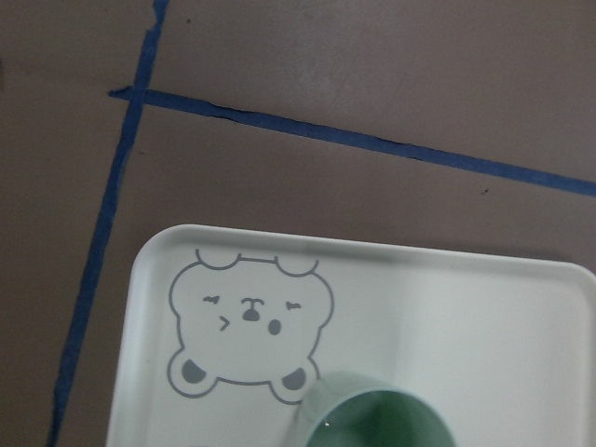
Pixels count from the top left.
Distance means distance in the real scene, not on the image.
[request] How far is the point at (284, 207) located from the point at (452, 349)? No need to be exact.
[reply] approx 14 cm
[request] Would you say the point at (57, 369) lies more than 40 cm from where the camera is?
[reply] no
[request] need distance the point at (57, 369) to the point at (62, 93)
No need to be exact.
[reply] They're about 17 cm apart.
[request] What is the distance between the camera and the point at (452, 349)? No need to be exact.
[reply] Depth: 28 cm.
